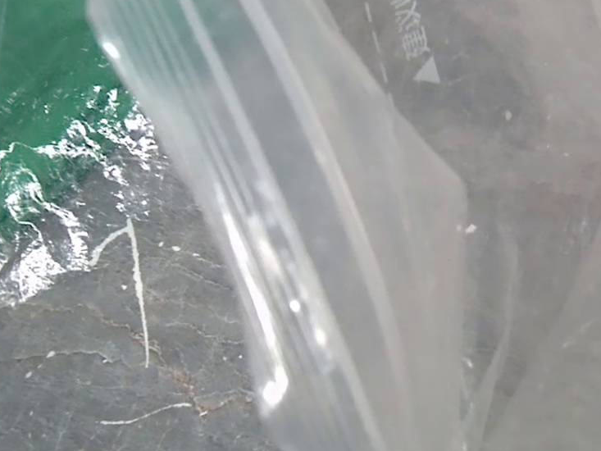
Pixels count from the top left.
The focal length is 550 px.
> Could you work out the distance between point (56, 349) and point (230, 384), in inches?
Somewhere around 2.8 in.
> Where along the depth axis is point (2, 362), counting from the camera, in inches?
Its depth is about 9.7 in.
> How far is point (164, 439) located from point (2, 404), in inches?
2.5 in or so.
> Point (2, 404) is how far from the camera, in inches?
Somewhere near 9.4 in.
> Straight-line distance, point (79, 280) to point (147, 274), in inches?
Somewhere around 1.1 in.
> which is deeper point (164, 439) or point (147, 274)
The farther one is point (147, 274).
> i need the depth for point (56, 349)
Answer in inches.
About 9.7 in.
